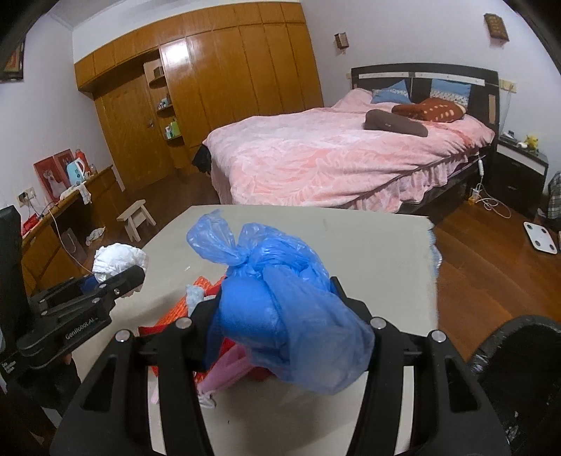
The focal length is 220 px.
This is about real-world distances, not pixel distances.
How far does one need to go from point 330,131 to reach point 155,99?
279.8 cm

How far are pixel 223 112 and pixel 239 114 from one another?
23.5 cm

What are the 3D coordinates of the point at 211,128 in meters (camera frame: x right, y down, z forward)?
(-0.961, -1.404, 2.612)

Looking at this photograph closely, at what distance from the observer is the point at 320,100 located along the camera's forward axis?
9.876ft

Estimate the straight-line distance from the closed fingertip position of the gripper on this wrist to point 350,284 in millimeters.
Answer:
156

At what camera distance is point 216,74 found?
2252 mm

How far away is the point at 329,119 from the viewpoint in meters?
1.28

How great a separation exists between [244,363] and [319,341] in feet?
0.42

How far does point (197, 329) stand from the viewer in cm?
7.4

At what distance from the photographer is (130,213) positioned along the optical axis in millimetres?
1452

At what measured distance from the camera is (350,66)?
2124mm

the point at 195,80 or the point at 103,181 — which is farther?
the point at 195,80

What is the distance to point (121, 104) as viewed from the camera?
2.20m

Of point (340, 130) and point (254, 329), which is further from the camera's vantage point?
point (340, 130)

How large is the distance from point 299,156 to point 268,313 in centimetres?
62.4

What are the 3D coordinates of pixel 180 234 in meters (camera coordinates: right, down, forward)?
(-0.226, 0.009, 0.447)

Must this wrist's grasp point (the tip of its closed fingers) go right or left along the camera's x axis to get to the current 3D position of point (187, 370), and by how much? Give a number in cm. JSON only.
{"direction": "left", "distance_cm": 3.1}

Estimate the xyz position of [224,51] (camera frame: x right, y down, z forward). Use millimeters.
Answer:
(-767, -2440, 2099)

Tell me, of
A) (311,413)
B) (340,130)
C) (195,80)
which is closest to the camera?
(311,413)

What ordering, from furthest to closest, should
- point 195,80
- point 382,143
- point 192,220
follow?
point 195,80, point 382,143, point 192,220

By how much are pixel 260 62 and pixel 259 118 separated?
1519 millimetres

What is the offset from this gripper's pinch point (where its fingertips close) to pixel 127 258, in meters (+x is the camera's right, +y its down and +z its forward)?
(-0.137, -0.012, 0.024)

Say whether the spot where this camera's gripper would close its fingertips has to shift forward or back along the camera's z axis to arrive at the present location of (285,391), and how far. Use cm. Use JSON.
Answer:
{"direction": "forward", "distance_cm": 3.4}

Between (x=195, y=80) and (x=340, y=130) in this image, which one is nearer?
(x=340, y=130)

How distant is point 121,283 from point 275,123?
4.910 feet

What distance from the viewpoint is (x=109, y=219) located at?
1412 millimetres

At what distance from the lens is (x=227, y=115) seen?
261.2cm
